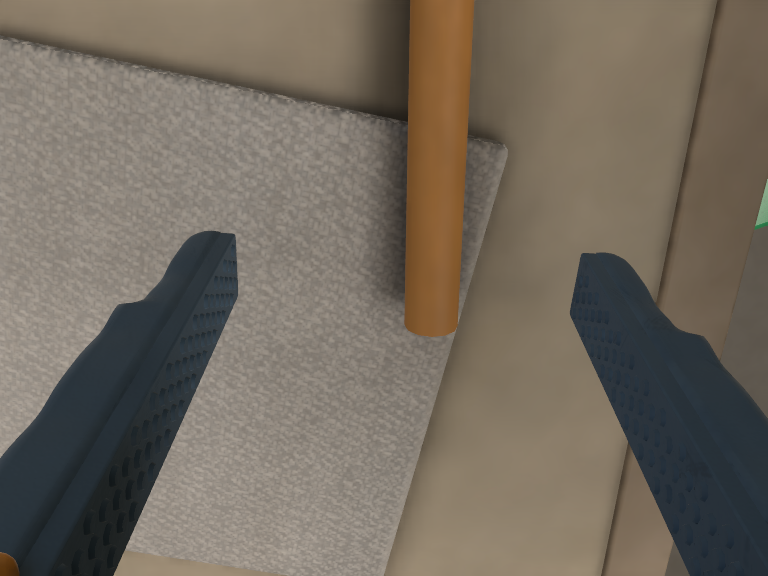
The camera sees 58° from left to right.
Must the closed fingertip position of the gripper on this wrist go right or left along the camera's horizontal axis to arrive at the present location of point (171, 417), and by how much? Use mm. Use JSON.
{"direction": "left", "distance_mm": 42}

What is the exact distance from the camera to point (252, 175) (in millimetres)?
326

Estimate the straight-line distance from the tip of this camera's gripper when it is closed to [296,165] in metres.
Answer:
0.171

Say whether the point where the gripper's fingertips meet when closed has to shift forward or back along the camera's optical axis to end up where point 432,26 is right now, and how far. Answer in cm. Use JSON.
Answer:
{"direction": "forward", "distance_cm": 10.9}

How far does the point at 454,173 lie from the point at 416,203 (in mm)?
21

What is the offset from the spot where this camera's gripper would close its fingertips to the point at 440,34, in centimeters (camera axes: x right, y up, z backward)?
(1.7, 9.7, -10.9)

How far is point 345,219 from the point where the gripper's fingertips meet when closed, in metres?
0.172

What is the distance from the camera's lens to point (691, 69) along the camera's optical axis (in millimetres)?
315

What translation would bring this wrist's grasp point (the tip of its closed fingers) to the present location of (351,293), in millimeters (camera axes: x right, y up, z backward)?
(-22, -6, -185)

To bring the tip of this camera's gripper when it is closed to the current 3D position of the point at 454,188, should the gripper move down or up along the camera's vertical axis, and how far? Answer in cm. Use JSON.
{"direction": "up", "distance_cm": 4.0}

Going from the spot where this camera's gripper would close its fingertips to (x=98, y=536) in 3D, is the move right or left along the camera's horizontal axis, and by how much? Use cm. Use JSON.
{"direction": "left", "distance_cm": 4.2}

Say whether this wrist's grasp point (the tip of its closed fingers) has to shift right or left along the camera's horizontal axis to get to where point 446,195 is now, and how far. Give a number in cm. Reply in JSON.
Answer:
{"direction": "right", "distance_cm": 2.2}

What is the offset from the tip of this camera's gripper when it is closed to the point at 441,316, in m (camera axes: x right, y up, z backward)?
(0.021, -0.017, -0.157)

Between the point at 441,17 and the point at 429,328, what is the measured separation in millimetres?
136

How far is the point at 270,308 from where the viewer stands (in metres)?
0.358

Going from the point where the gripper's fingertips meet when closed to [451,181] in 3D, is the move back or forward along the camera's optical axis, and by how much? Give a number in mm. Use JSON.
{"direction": "forward", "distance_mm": 133}

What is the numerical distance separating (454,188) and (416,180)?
0.055ft

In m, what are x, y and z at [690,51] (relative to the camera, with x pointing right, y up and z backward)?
(0.137, 0.106, -0.311)

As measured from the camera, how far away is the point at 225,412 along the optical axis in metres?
0.388

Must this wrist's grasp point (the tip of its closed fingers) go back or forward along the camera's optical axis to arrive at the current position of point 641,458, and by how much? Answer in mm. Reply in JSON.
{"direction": "back", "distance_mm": 47}
